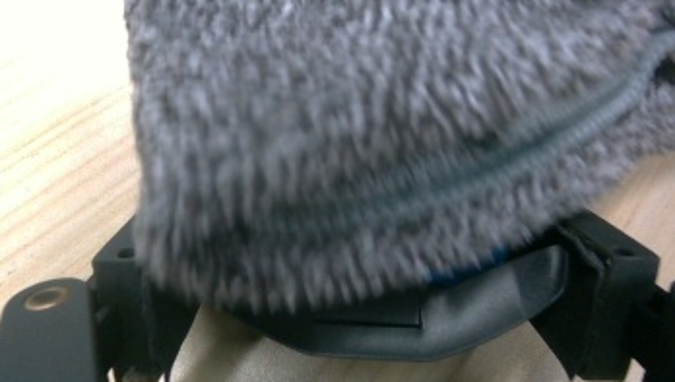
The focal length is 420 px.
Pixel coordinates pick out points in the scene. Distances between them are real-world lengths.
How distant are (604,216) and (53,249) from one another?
142 mm

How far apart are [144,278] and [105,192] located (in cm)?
6.2

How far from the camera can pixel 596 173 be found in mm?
65

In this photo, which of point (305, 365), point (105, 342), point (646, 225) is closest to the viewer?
point (105, 342)

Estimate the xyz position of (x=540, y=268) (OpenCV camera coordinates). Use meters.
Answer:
(0.031, 0.012, 0.067)

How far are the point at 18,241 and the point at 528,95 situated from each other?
0.12m

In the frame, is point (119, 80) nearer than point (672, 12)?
No

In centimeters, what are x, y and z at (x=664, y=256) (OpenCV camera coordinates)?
(8.2, 1.6, 11.1)

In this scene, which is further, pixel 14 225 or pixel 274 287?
pixel 14 225

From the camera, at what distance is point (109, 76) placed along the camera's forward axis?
130mm

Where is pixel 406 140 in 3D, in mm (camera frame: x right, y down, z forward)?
(9, -7, 55)

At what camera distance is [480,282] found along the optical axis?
66 millimetres

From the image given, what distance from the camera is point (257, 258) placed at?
60mm

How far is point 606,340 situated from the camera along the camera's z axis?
0.210 feet

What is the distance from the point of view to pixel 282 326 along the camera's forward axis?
0.07 m

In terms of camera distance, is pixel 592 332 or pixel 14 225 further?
pixel 14 225

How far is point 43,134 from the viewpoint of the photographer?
11.8 cm

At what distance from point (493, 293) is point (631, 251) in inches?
0.79

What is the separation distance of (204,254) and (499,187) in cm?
4.3

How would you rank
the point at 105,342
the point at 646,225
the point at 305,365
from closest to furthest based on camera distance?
the point at 105,342, the point at 305,365, the point at 646,225

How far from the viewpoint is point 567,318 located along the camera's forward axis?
0.227 ft

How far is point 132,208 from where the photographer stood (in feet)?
0.36

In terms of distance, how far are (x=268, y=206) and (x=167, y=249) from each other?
17mm
